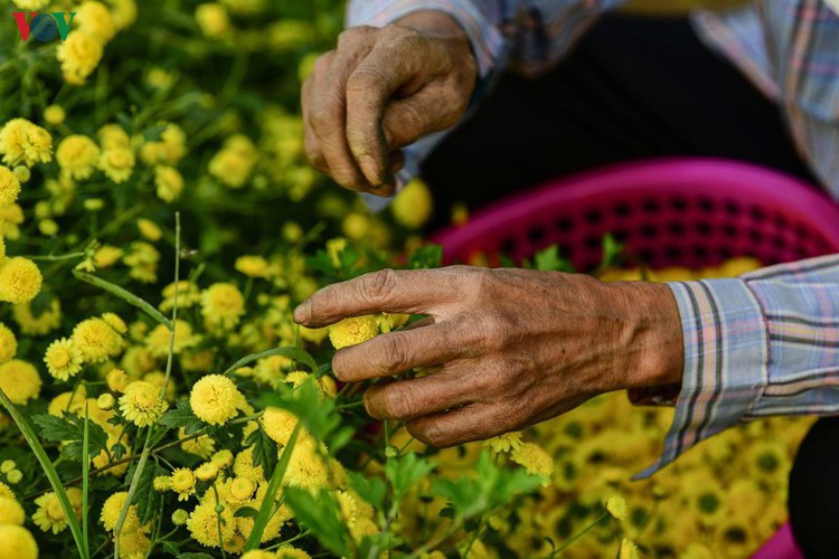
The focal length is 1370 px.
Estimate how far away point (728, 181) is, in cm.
93.3
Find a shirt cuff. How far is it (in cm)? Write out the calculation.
Position in the image: (715, 362)
Edge pixels: (648, 476), (735, 280)
Size in the image = sqrt((735 - 648)^2 + (476 - 280)^2) = 214 px
True size: about 10.5 cm
Depth = focal length * true size / size in the image = 1370 * 10.5 / 214 = 67.2 cm
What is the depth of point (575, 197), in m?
0.96
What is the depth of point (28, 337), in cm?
68.1
